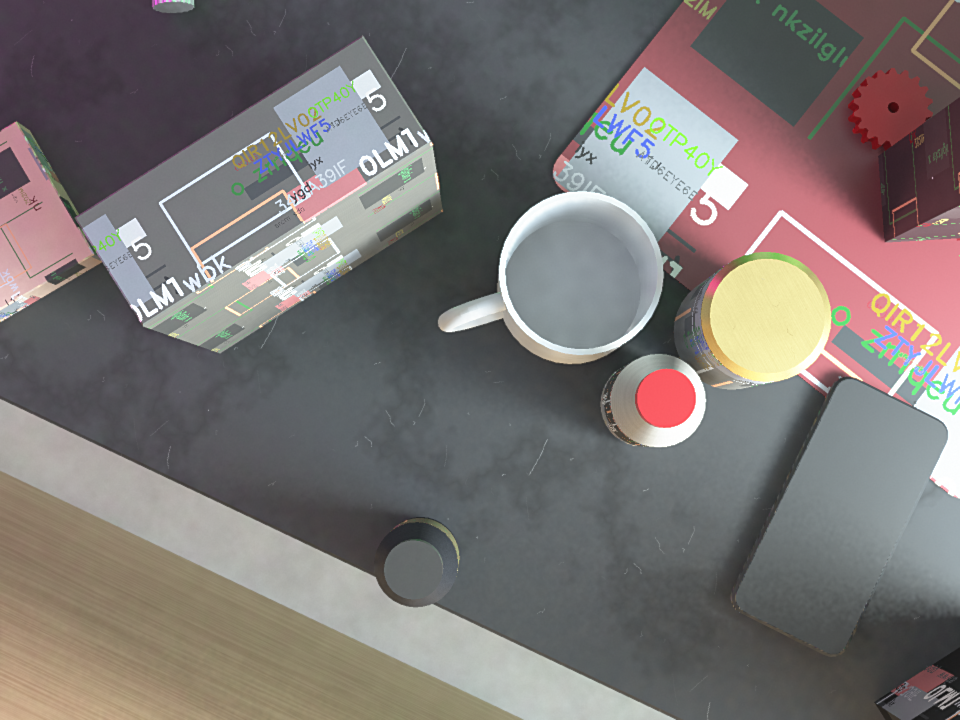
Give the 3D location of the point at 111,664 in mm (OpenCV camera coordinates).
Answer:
(-239, 197, 1037)

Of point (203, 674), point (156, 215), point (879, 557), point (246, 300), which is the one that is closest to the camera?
point (156, 215)

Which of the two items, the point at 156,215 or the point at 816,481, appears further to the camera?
the point at 816,481

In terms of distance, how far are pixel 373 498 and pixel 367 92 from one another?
286 millimetres

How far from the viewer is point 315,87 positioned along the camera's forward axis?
2.363 ft

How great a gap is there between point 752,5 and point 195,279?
402mm

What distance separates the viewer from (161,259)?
2.350ft

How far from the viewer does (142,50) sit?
938 millimetres

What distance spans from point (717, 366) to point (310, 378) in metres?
0.244

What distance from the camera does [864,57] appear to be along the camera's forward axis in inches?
36.87

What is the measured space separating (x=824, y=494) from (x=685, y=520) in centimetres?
8.0

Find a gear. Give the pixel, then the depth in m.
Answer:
(883, 98), 0.920 m

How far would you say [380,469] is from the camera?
92.6cm

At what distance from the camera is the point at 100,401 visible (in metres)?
0.928

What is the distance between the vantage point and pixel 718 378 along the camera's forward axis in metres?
0.866

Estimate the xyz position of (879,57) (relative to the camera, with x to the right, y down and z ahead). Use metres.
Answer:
(0.234, -0.177, 0.937)

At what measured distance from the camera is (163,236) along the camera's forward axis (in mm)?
717

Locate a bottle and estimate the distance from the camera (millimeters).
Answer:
[417,562], 818 millimeters
